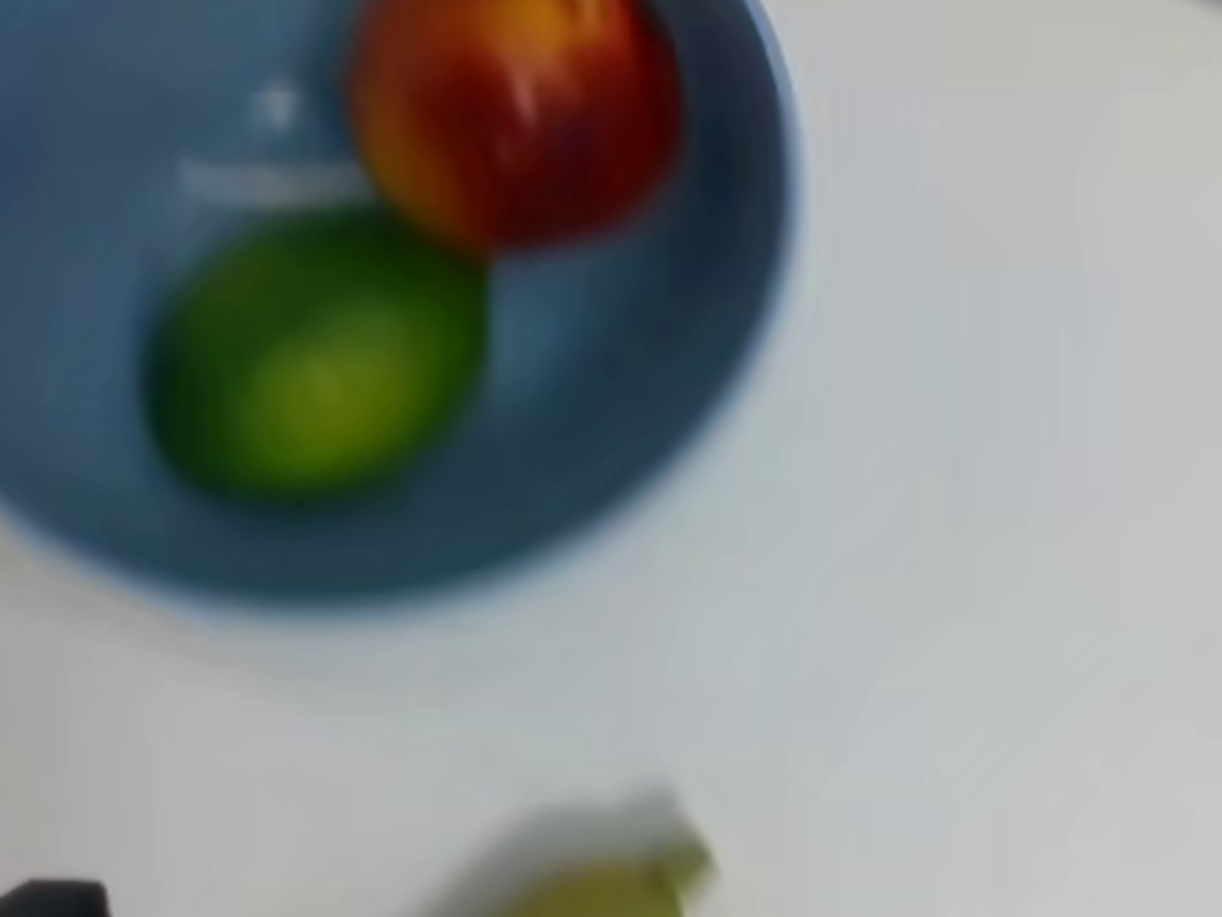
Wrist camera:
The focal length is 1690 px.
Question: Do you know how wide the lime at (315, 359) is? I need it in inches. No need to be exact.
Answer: My estimate is 3 in.

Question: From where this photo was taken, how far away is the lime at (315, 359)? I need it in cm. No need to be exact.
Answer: That's 39 cm.

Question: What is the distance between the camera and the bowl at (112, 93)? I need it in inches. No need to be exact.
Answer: Its depth is about 16 in.

